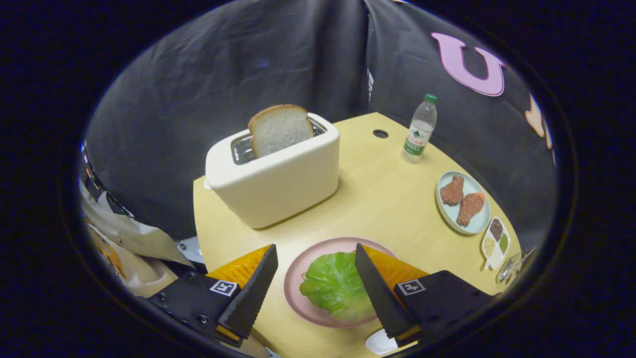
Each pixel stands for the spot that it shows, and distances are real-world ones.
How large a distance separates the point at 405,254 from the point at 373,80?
78.1 centimetres

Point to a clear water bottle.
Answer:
(419,130)

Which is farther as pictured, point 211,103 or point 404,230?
point 211,103

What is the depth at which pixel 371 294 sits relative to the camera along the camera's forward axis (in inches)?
3.33

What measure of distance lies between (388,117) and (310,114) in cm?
55.4

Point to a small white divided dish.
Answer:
(495, 243)

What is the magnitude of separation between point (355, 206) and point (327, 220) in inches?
2.68

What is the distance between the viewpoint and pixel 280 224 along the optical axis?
1.010ft

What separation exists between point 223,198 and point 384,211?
301mm

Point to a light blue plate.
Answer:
(477, 223)

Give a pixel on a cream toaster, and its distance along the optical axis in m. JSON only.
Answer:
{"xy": [275, 179], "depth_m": 0.214}

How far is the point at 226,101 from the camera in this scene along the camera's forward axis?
455 mm

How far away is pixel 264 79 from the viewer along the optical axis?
1.498ft

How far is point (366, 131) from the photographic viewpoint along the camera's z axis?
1.759 feet

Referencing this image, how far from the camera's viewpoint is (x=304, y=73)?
49.9 centimetres

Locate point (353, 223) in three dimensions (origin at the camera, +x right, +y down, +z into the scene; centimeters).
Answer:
(6.1, 8.7, 30.8)

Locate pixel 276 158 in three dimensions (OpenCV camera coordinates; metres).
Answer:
(-0.059, -0.038, 0.197)

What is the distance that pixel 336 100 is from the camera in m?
0.66

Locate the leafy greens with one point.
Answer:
(335, 286)

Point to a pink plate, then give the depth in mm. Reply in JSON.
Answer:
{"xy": [298, 271], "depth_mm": 226}

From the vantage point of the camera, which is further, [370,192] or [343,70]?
[343,70]

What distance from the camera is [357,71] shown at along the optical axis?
545 millimetres

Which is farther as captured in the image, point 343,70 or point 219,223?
point 343,70
